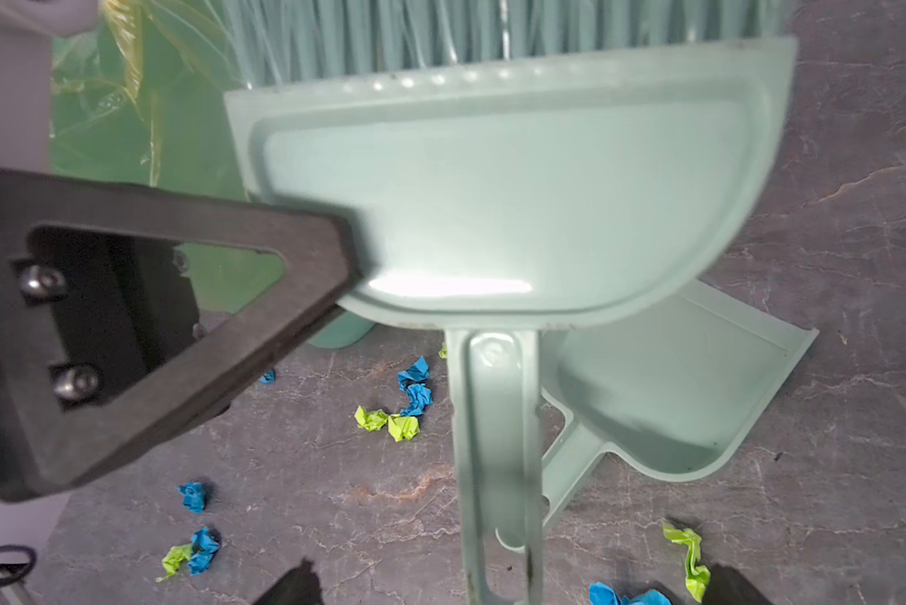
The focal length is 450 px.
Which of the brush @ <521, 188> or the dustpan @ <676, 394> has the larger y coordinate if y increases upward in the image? the brush
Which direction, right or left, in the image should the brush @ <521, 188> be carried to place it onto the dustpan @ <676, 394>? right
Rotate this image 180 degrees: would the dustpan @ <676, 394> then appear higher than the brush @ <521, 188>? yes
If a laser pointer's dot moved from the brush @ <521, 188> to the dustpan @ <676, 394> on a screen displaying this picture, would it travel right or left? right
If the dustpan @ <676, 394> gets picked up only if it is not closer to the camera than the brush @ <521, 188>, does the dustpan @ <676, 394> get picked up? yes
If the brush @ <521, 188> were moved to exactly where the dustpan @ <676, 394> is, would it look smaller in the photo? yes
